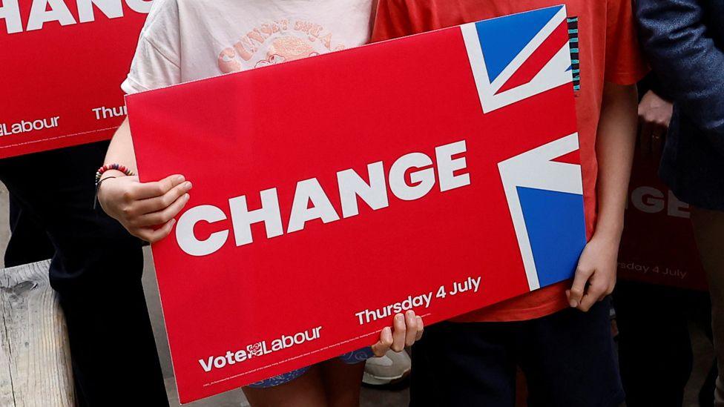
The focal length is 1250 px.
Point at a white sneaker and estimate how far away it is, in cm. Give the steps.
Pixel: (386, 368)
Edge pixels: (362, 377), (411, 360)
Span in pixels = √((411 − 362)² + (377 − 360)²) = 52 px
Physical span ≈ 10.2 cm
Depth = focal length × physical span ÷ span in pixels = 1250 × 10.2 ÷ 52 = 245.2 cm
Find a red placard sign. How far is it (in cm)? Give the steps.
Pixel: (360, 195)
Edge pixels: (160, 276), (572, 110)
Span in pixels = √((572 − 160)² + (276 − 110)²) = 444 px
Physical span ≈ 54.2 cm
Depth = focal length × physical span ÷ span in pixels = 1250 × 54.2 ÷ 444 = 152.6 cm
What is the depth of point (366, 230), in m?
1.532
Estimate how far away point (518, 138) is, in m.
1.580
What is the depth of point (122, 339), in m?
2.030
